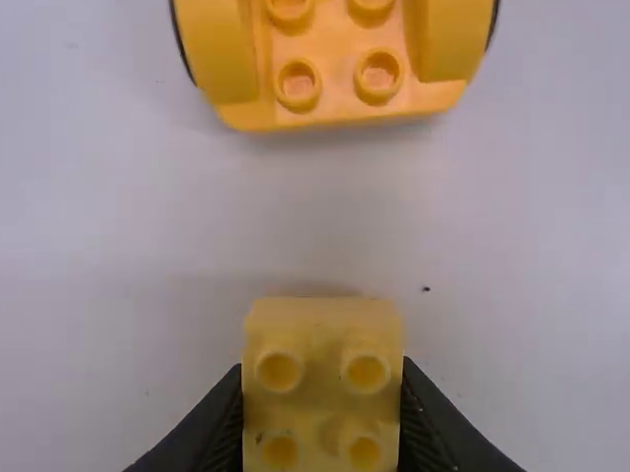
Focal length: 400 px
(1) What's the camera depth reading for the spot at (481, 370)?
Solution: It's roughly 10.5 centimetres from the lens.
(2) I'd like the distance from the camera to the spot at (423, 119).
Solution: Close to 10.0 centimetres.
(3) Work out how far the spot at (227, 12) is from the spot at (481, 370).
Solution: My estimate is 10.3 centimetres.
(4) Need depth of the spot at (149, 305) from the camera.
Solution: Roughly 10.8 centimetres from the viewpoint.
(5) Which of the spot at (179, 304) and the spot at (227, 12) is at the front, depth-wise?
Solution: It looks like the spot at (227, 12) is nearer.
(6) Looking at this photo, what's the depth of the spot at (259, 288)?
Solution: Estimated at 10.6 centimetres.
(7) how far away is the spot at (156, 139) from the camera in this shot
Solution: 10.4 centimetres or so.
